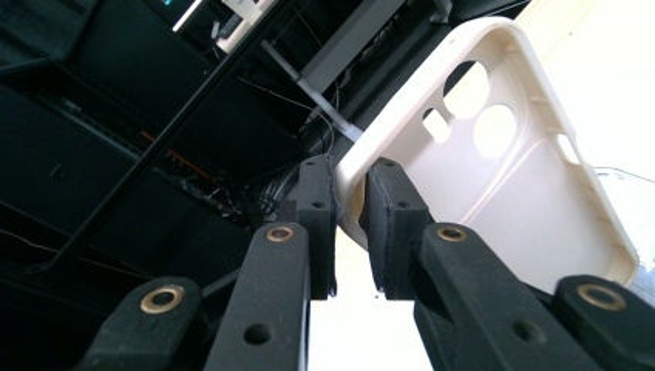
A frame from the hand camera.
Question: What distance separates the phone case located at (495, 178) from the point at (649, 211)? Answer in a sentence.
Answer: The direct distance between the phone case located at (495, 178) and the point at (649, 211) works out to 5.0 inches.

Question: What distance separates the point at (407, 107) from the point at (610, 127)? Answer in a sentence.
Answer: The direct distance between the point at (407, 107) and the point at (610, 127) works out to 8.4 inches.

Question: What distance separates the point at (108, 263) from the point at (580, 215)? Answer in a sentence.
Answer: The direct distance between the point at (108, 263) and the point at (580, 215) works out to 48.9 inches.

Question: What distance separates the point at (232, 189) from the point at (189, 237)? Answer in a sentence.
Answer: The direct distance between the point at (232, 189) and the point at (189, 237) works out to 22.2 inches.

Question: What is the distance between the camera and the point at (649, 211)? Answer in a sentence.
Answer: The z-distance from the camera to the point at (649, 211) is 7.4 inches.

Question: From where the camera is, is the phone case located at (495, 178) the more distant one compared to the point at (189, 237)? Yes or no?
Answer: No.

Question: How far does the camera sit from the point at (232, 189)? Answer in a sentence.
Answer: From the viewpoint of this photo, the point at (232, 189) is 71.3 inches away.

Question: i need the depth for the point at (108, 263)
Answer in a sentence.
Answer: Seen from the camera, the point at (108, 263) lies at a depth of 41.8 inches.

